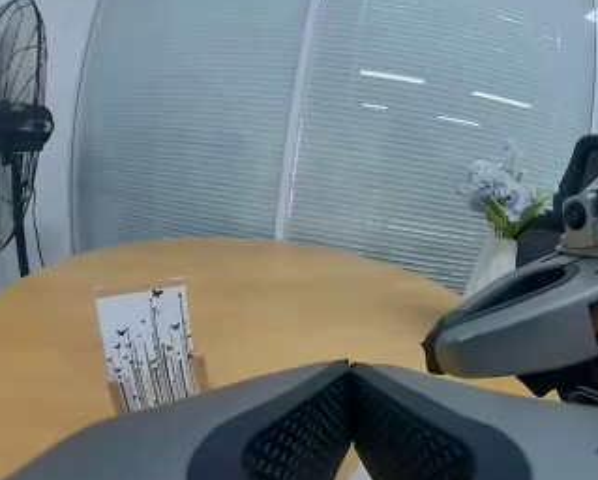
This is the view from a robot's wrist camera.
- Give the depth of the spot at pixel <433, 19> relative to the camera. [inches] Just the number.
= 28.4
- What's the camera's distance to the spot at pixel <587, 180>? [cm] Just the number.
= 33.9
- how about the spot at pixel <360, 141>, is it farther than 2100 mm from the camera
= no
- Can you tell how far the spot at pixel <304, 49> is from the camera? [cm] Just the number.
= 84.7
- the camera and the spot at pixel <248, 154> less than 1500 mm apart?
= yes
